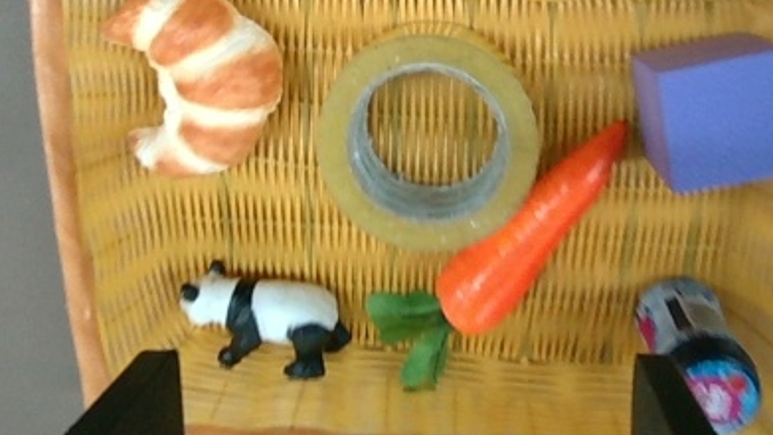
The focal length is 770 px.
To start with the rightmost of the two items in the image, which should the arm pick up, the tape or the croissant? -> the tape
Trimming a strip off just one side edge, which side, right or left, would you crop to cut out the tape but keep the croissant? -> right
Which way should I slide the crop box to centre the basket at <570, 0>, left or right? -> right
